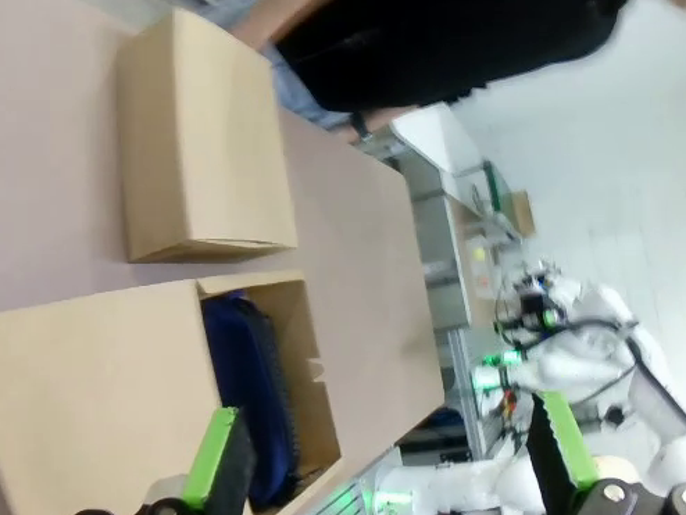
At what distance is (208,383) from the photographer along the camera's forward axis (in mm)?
407

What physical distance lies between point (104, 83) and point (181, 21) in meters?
0.101

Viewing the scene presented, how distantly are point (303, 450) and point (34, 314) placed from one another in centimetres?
37.6

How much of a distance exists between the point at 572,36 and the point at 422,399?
783 mm

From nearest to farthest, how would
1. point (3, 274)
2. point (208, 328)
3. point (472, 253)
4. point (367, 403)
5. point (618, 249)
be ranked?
point (3, 274)
point (208, 328)
point (367, 403)
point (472, 253)
point (618, 249)

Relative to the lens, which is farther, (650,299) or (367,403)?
(650,299)

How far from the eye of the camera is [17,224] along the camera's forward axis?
1.156 feet

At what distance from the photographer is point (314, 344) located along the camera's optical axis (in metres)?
0.580

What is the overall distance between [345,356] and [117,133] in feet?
1.622

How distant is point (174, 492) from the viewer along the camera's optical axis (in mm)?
102

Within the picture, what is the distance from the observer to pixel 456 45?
0.722 m

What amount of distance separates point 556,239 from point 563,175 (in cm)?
41.5

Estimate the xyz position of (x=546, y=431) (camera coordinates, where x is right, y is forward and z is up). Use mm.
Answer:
(51, 115, -44)

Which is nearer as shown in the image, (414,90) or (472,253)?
(414,90)

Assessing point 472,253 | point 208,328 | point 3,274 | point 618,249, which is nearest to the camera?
point 3,274

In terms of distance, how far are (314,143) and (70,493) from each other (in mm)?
689

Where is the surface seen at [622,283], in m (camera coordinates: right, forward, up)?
(1.702, 2.744, -0.153)

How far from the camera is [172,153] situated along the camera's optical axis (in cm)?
42.7

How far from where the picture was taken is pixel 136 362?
1.183 ft

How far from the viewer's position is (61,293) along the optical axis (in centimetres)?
38.2

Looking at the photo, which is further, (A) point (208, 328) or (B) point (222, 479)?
(A) point (208, 328)

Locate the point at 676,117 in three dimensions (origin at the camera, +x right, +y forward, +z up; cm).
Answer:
(211.1, 263.6, 92.4)

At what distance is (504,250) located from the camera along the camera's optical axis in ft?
8.695
